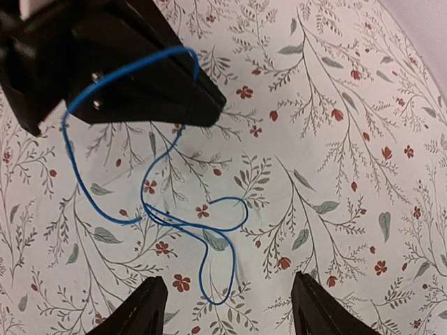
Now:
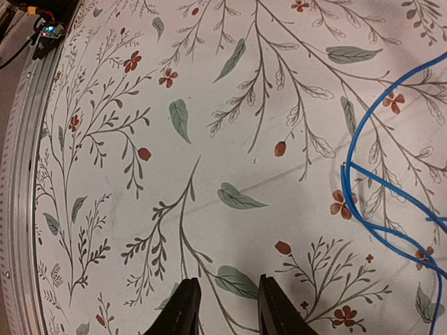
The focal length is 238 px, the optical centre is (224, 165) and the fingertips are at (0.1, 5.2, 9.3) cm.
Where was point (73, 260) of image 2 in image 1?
[13, 249]
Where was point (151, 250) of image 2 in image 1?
[60, 227]
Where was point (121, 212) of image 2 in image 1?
[42, 209]
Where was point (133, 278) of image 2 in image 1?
[51, 248]
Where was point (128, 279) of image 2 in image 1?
[49, 249]
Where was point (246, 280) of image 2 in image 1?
[108, 233]
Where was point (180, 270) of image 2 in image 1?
[76, 235]
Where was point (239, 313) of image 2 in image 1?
[108, 253]
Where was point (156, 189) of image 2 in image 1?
[60, 192]
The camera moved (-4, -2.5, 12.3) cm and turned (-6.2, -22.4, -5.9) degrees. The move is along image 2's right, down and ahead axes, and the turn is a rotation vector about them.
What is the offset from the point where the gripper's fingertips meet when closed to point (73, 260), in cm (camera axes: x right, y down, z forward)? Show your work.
In image 1: (13, 249)
Lens distortion: too large to triangulate
Estimated depth ≈ 15.6 cm
Right of the camera ≈ -12.2 cm
Down from the camera ≈ 7.7 cm
Offset = (right, down, depth) - fingertips = (-12.2, 7.7, 15.6) - (0.1, 5.2, 9.3) = (-12.3, 2.5, 6.3) cm
Between the fingers? no
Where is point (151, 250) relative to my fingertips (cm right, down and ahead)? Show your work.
In image 1: (60, 227)
Lens distortion: too large to triangulate
Estimated depth ≈ 13.3 cm
Right of the camera ≈ -4.4 cm
Down from the camera ≈ 5.1 cm
Offset = (right, down, depth) - fingertips = (-4.4, 5.1, 13.3) - (0.1, 5.2, 9.3) = (-4.5, -0.1, 4.0) cm
Between the fingers? no
